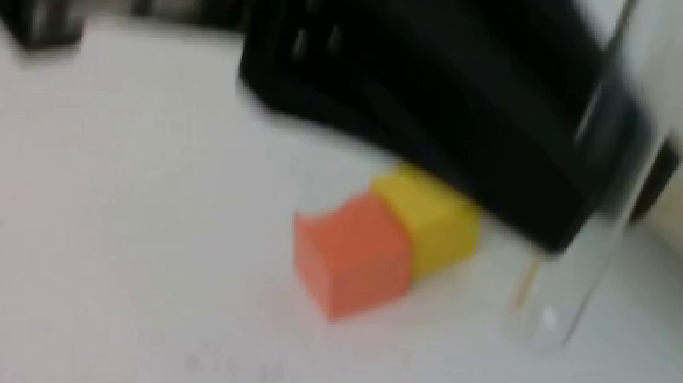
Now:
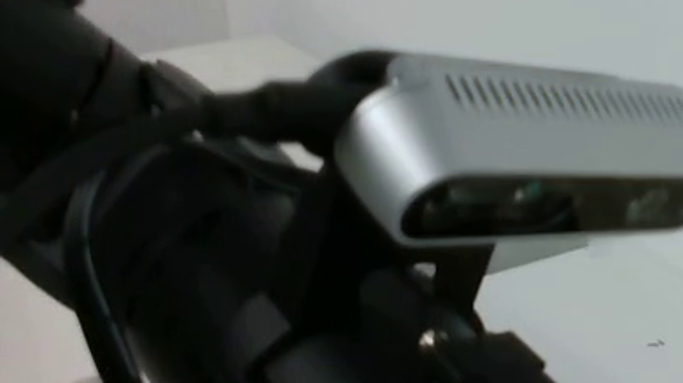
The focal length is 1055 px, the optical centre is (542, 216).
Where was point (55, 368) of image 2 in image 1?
out of view
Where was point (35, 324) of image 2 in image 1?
out of view
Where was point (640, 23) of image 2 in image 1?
out of view
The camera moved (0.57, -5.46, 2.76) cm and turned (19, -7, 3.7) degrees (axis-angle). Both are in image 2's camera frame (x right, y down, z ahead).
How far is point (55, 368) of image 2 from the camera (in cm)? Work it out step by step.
In image 1: out of view, so can't triangulate
Estimated depth ≈ 62.1 cm
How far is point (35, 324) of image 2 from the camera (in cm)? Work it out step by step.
In image 1: out of view, so can't triangulate
Estimated depth ≈ 66.0 cm
